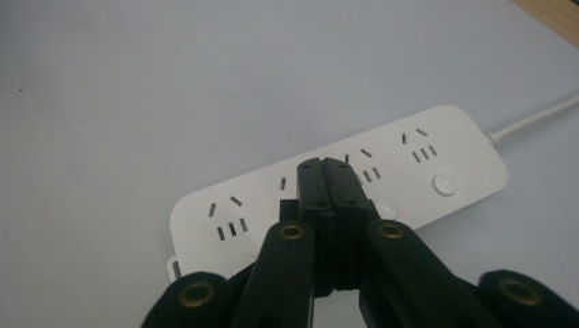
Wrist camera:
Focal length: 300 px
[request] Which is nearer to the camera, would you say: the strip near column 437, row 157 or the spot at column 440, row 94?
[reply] The closer one is the strip near column 437, row 157.
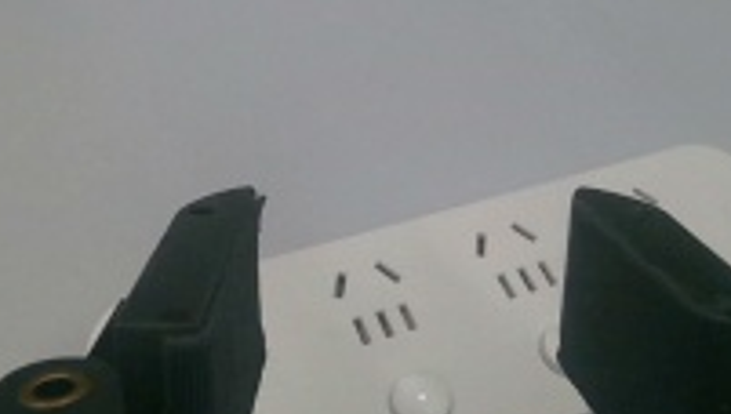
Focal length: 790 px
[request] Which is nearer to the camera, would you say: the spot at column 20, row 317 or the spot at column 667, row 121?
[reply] The closer one is the spot at column 20, row 317.
